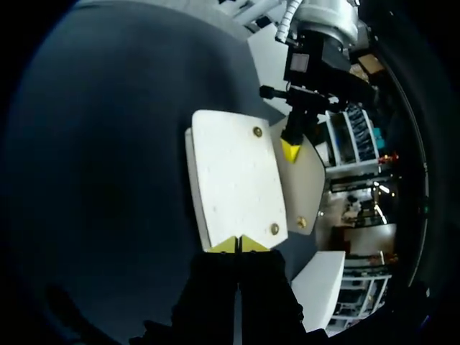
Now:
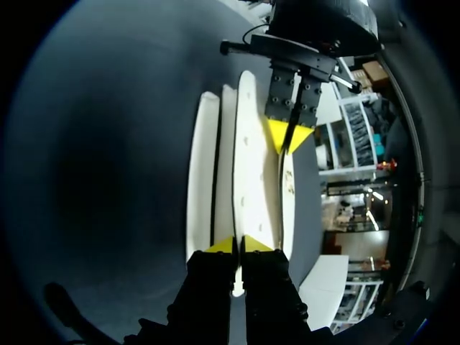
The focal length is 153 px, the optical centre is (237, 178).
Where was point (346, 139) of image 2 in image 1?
[348, 135]
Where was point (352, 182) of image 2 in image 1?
[358, 177]
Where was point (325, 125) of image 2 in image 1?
[325, 123]
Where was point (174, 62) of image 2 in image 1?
[156, 105]
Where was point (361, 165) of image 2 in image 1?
[363, 160]
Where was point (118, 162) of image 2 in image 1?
[127, 186]
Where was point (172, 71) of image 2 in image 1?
[155, 113]
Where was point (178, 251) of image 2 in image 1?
[169, 242]
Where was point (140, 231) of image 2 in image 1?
[144, 229]
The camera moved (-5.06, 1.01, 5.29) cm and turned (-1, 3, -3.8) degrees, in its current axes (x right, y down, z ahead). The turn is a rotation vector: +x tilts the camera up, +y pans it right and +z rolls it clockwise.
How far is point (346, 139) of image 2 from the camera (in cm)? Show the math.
Match in image 1: (348, 135)
Lens distortion: too large to triangulate
Estimated depth ≈ 203.2 cm
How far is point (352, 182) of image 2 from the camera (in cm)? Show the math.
Match in image 1: (358, 177)
Lens distortion: too large to triangulate
Estimated depth ≈ 214.3 cm
